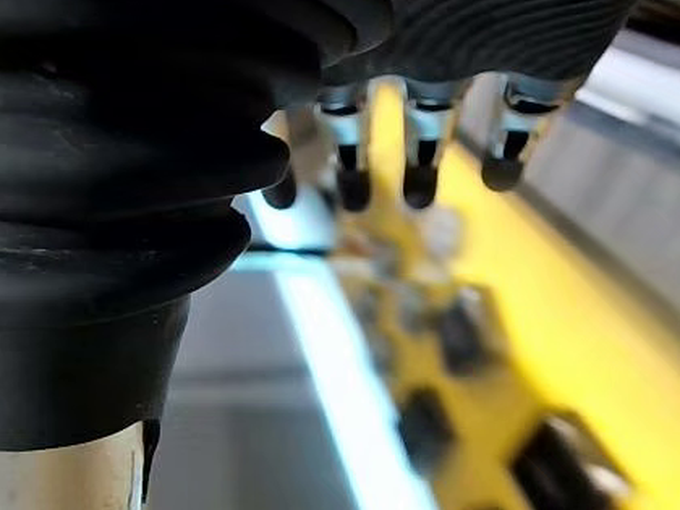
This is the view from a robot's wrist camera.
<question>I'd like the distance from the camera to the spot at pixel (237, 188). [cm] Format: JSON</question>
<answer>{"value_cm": 6.5}</answer>
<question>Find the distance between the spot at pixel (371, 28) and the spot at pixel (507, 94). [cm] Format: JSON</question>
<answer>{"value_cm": 6.0}</answer>
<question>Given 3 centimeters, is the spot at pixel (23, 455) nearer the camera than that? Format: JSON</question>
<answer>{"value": false}</answer>
